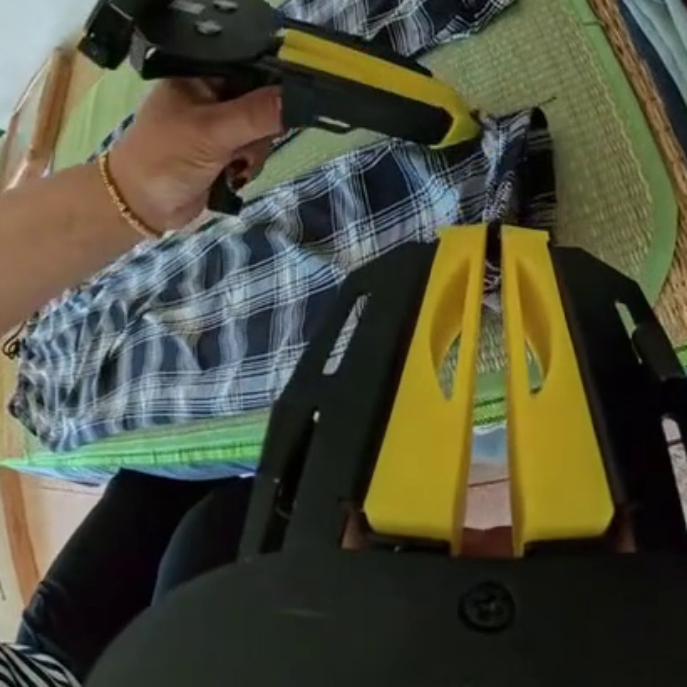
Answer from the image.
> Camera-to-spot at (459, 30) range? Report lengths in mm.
268 mm
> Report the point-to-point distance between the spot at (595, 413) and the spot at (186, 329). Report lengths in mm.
403 mm
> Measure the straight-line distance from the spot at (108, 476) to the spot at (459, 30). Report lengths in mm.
613 mm
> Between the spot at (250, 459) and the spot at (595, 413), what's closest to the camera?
the spot at (595, 413)
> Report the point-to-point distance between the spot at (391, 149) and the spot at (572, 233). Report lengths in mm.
140 mm
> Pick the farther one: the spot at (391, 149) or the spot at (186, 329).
the spot at (186, 329)
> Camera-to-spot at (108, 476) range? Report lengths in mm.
572 mm
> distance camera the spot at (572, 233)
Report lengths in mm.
217 mm
